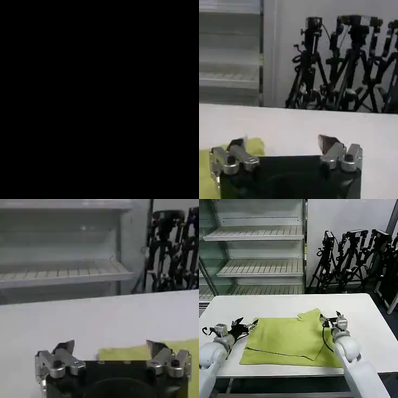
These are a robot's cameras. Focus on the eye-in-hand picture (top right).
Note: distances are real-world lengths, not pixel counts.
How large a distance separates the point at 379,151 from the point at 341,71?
2.642 ft

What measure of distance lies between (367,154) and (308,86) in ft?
2.100

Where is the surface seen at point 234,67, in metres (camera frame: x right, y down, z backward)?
(-0.435, -0.218, -1.179)

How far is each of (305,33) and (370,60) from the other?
1.479 feet

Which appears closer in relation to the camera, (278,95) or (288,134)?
(288,134)

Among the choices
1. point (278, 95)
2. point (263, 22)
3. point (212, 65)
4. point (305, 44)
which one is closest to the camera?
point (263, 22)

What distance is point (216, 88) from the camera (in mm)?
1278

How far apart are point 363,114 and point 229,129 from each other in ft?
1.150

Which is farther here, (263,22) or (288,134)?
(263,22)

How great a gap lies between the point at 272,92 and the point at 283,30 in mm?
482

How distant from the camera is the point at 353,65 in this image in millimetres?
1084

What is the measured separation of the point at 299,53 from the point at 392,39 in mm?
618

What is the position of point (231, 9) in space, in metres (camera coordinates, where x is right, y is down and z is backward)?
(-0.312, -0.413, -0.803)

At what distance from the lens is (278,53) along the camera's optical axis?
4.483 ft

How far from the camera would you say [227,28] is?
1.174m

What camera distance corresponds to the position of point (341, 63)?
110.2 centimetres

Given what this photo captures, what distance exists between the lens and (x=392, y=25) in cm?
113.4

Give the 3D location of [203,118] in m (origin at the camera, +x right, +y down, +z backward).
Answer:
(-0.227, 0.044, -0.406)

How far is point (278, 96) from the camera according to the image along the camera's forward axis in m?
1.470

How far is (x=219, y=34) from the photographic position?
118.0 cm

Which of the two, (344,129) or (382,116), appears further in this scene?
(382,116)

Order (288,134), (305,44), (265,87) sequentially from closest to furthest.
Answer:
1. (288,134)
2. (265,87)
3. (305,44)

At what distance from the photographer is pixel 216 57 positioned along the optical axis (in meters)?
1.227
